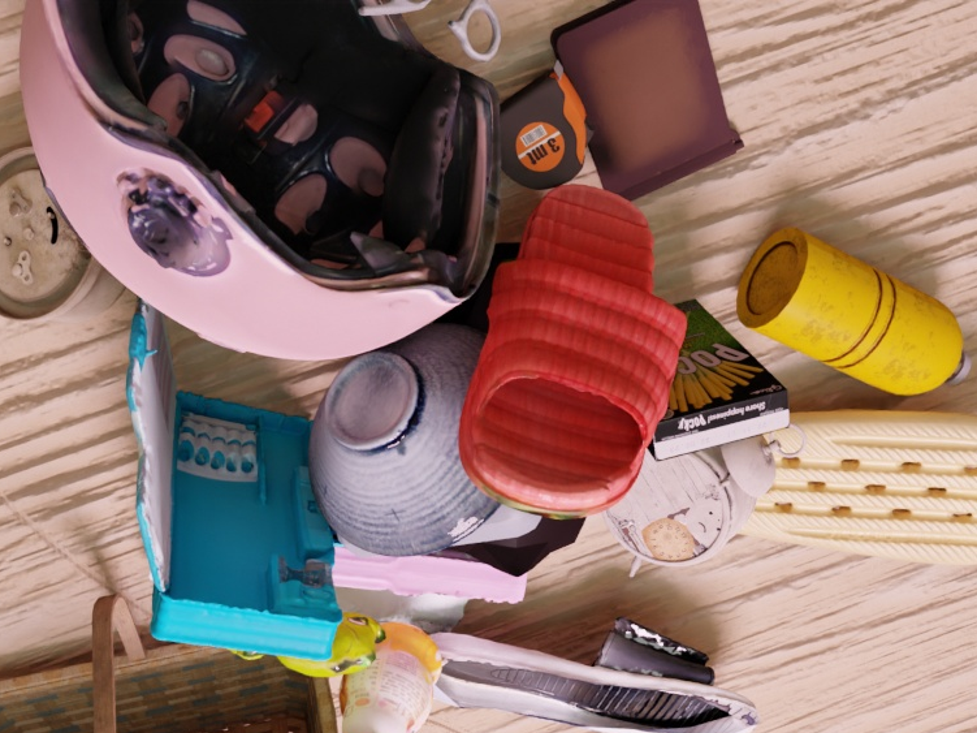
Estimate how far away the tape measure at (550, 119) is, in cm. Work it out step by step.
Opposite edges: (555, 65), (554, 187)
Real span parallel to the image plane ≈ 7.2 cm
Span in the image = √((555 - 554)² + (187 - 65)²) = 122 px
Focal length ≈ 1190 px
Distance = focal length × real span / span in the image = 1190 × 7.2 / 122 = 70.2 cm
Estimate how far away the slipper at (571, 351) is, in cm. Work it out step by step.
Opposite edges: (613, 193), (533, 513)
Real span parallel to the image plane ≈ 17.1 cm
Span in the image = √((613 - 533)² + (513 - 193)²) = 330 px
Distance = focal length × real span / span in the image = 1190 × 17.1 / 330 = 61.7 cm
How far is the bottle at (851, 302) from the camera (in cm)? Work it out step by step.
Opposite edges: (745, 266), (964, 376)
Real span parallel to the image plane ≈ 16.3 cm
Span in the image = √((964 - 745)² + (376 - 266)²) = 245 px
Distance = focal length × real span / span in the image = 1190 × 16.3 / 245 = 79.2 cm
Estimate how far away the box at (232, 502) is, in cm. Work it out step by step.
Opposite edges: (143, 302), (178, 643)
Real span parallel to the image plane ≈ 18.9 cm
Span in the image = √((178 - 143)² + (643 - 302)²) = 343 px
Distance = focal length × real span / span in the image = 1190 × 18.9 / 343 = 65.6 cm
